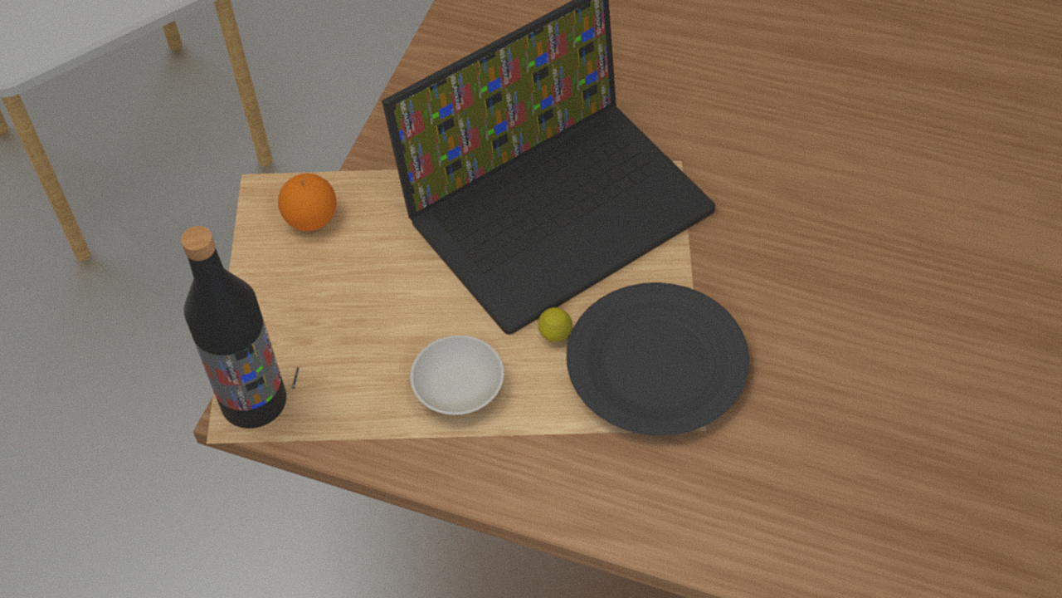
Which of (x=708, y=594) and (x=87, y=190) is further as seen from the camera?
(x=87, y=190)

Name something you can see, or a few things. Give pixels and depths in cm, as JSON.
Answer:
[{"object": "bottle", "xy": [231, 337], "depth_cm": 154.4}, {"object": "ball", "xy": [555, 325], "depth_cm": 171.2}]

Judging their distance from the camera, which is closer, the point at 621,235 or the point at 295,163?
the point at 621,235

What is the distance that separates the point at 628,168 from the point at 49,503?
1.184 metres

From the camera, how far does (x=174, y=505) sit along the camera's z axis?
2441 millimetres

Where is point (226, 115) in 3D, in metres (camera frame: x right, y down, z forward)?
(-0.594, -0.358, 2.932)

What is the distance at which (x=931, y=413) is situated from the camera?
5.481ft

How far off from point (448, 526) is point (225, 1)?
3.104ft

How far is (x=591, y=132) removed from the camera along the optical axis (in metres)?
1.909

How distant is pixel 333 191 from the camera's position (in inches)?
72.09

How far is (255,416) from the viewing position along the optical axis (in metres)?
1.670

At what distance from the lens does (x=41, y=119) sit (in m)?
2.943

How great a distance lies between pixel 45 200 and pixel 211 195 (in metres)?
0.315

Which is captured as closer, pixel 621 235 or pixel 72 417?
pixel 621 235

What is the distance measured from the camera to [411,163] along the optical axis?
5.830 feet

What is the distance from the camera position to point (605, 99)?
6.281 ft

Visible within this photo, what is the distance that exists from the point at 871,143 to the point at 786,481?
1.650 ft

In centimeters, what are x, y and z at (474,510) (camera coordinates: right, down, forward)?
(-6.0, 22.7, 162.0)
